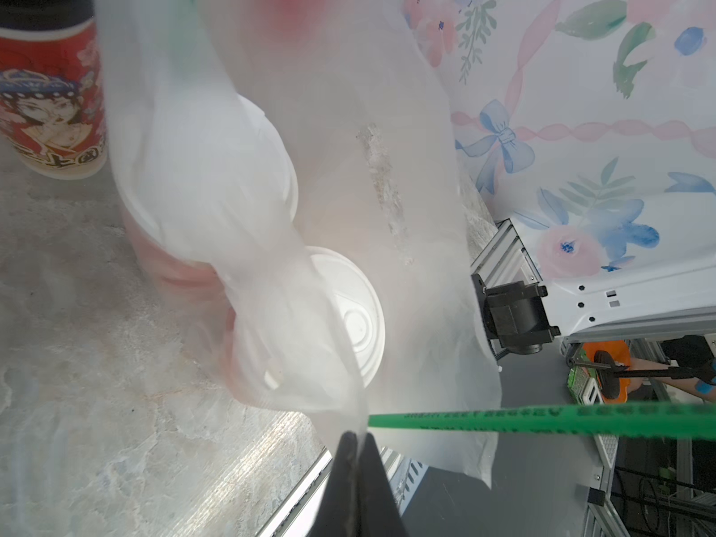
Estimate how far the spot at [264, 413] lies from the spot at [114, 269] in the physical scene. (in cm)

18.5

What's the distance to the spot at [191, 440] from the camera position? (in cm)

26.7

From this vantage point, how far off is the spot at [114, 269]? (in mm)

265

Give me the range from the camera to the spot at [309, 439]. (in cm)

32.4

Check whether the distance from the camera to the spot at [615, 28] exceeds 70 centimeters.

No.

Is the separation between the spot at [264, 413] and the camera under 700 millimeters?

Yes.

